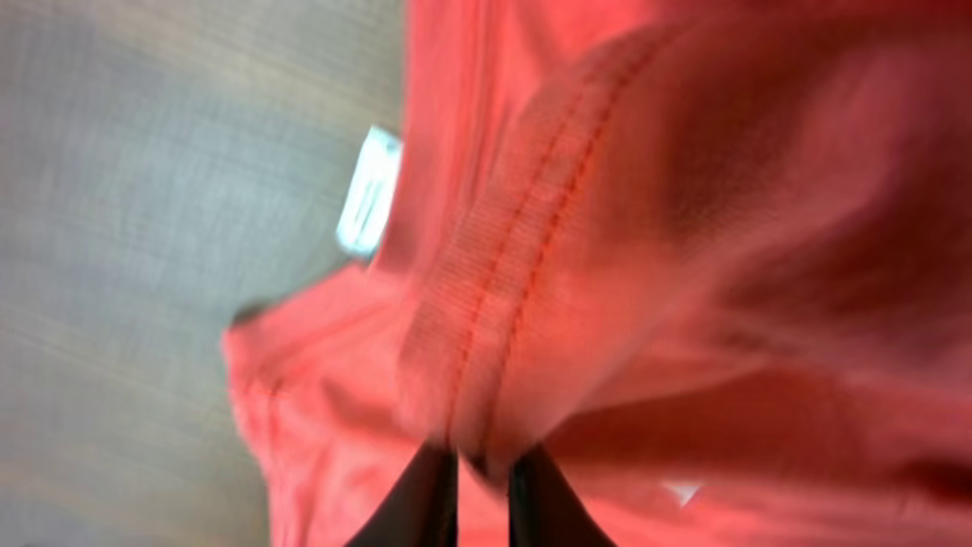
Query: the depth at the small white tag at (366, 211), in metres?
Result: 0.145 metres.
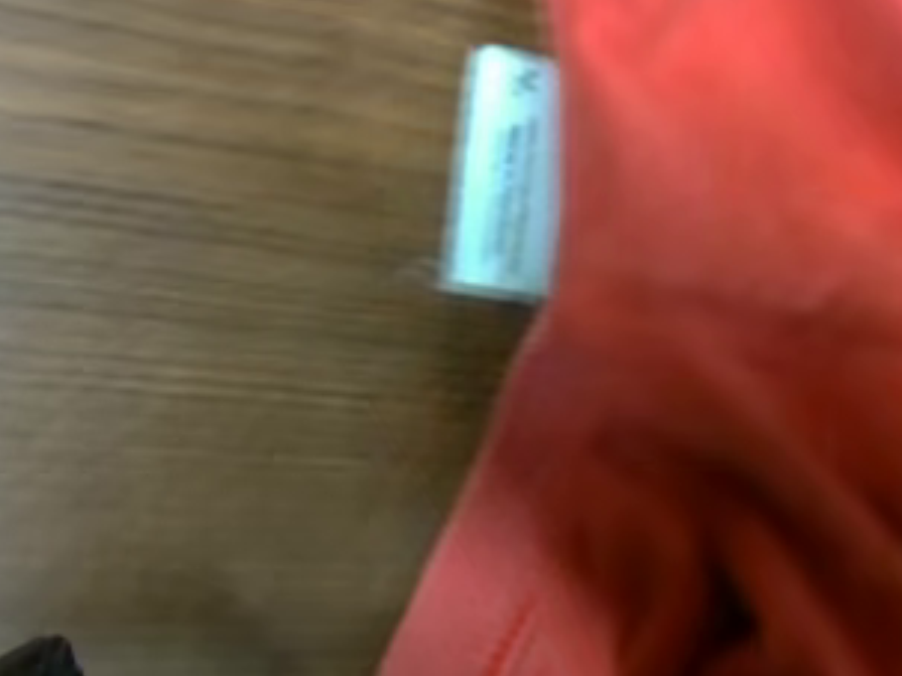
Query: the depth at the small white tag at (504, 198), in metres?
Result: 0.137 metres.
